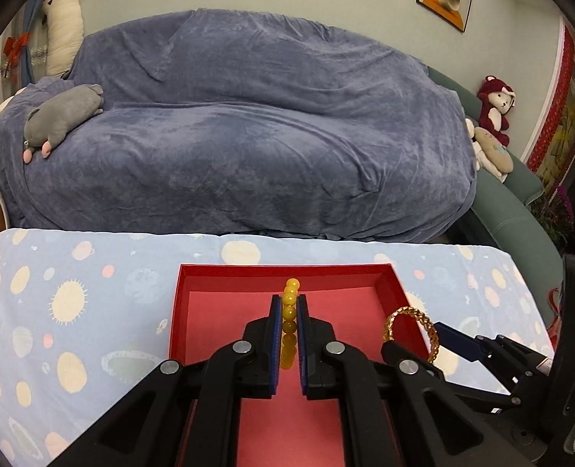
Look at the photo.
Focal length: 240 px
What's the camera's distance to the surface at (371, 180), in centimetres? About 74.8 cm from the camera.
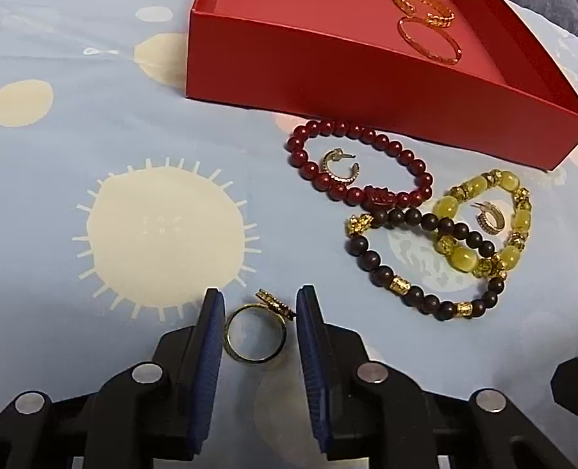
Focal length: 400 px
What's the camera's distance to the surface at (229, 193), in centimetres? About 15.8 cm from the camera.
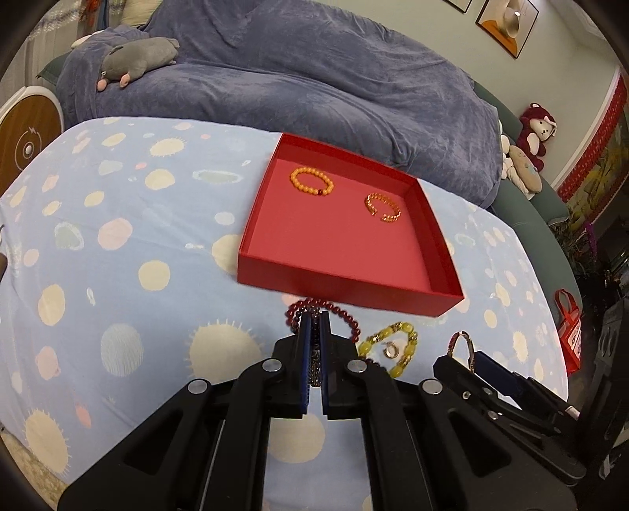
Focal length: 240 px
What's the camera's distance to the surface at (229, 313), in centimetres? About 20.0 cm from the camera.
